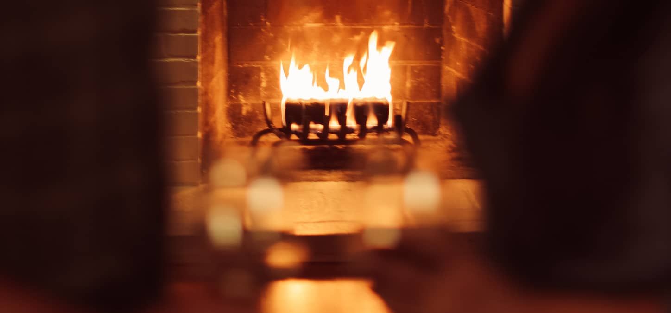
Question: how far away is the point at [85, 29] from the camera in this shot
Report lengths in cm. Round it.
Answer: ~203 cm

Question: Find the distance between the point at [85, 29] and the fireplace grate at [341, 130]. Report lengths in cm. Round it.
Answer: ~174 cm

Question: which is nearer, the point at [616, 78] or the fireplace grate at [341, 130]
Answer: the point at [616, 78]

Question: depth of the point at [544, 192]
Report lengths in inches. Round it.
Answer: ~82 in

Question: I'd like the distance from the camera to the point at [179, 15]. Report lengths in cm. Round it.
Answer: ~337 cm

